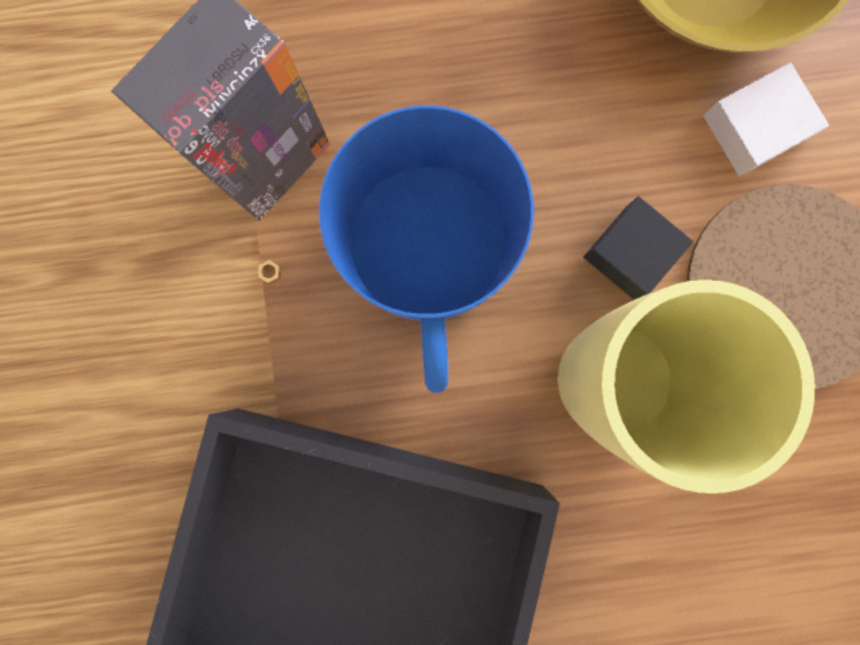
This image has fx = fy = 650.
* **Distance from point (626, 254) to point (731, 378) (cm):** 7.4
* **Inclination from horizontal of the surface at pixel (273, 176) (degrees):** 90
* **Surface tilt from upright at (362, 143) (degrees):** 2
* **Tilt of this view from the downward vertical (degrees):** 4
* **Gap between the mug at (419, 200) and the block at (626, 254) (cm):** 3.7
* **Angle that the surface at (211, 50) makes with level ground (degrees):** 0
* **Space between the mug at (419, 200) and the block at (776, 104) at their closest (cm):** 11.2
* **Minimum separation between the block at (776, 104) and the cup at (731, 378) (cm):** 8.8
